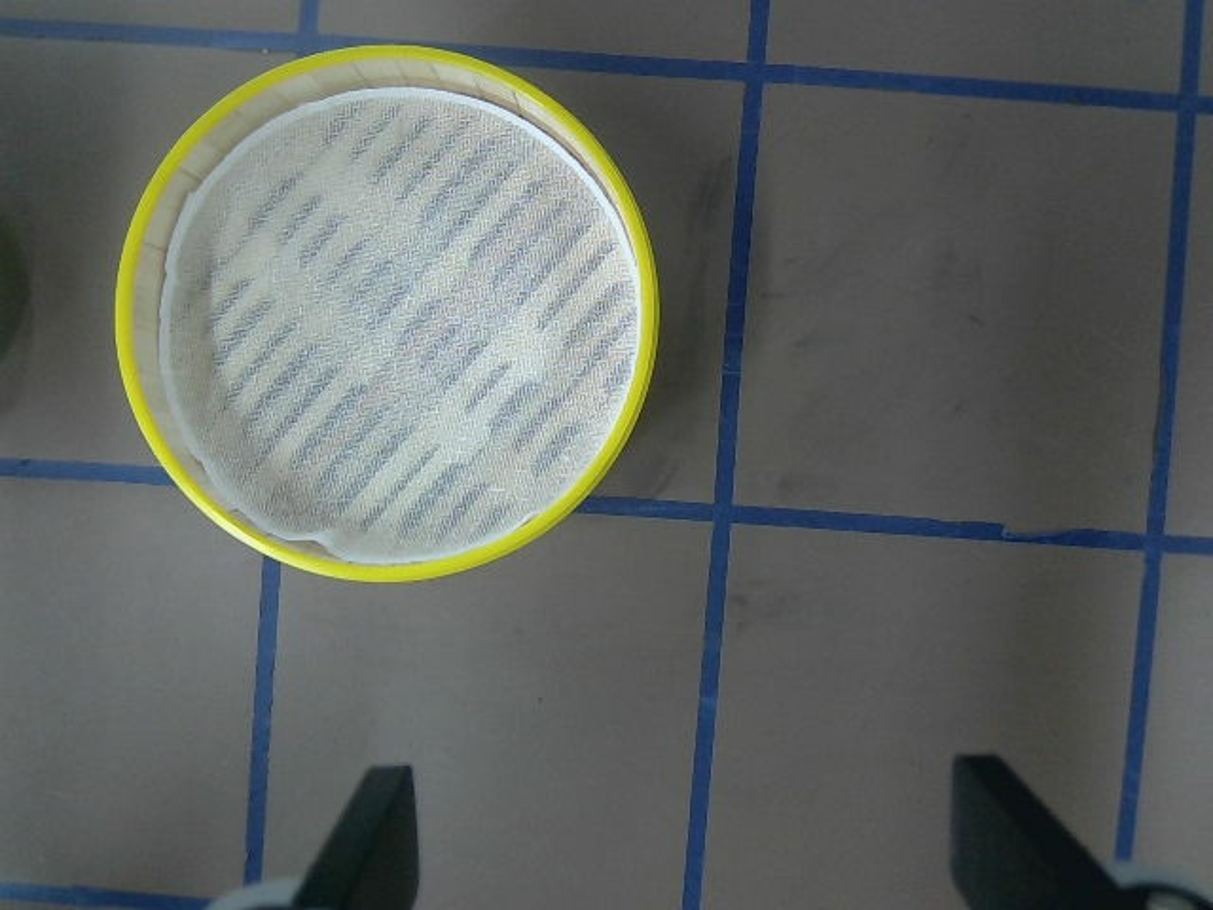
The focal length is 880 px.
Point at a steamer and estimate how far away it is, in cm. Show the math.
Position in the image: (645, 363)
Opposite edges: (114, 314), (658, 314)
Size in the image = 658 - 114 = 544 px
Physical size ≈ 22.6 cm
Depth = focal length × physical size / size in the image = 880 × 22.6 / 544 = 36.6 cm
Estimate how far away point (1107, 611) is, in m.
0.479
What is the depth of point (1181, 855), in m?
0.483
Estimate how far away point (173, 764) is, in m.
0.482
